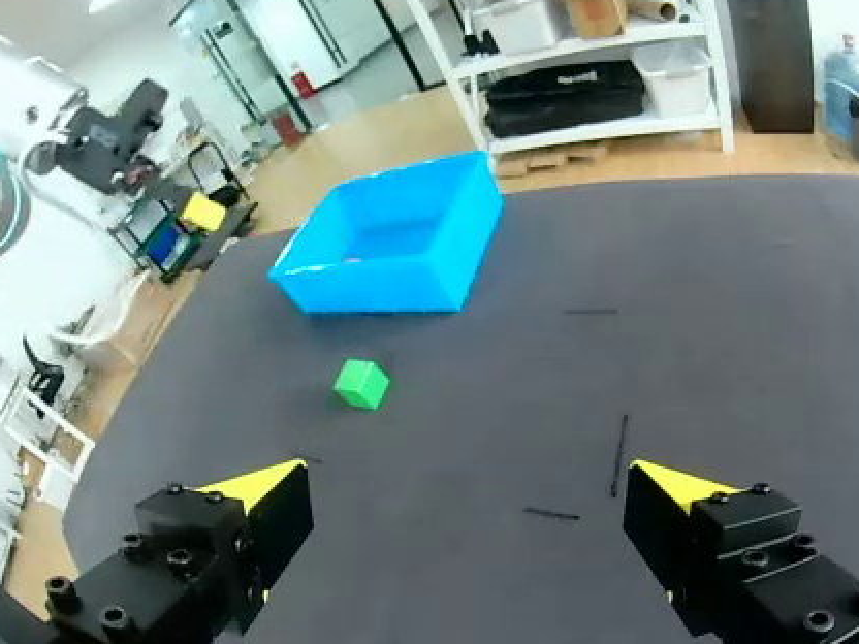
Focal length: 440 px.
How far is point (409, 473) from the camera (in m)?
0.311
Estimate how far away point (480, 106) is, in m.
1.889
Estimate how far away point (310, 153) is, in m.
3.456
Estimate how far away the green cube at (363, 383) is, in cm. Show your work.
Physical size ≈ 4.3 cm
Edges: (339, 373), (385, 393)
Size in pixels = √((385 − 339)² + (393 − 373)²) = 50 px
Distance from the camera = focal length × physical size ÷ size in pixels = 440 × 4.3 ÷ 50 = 37.8 cm
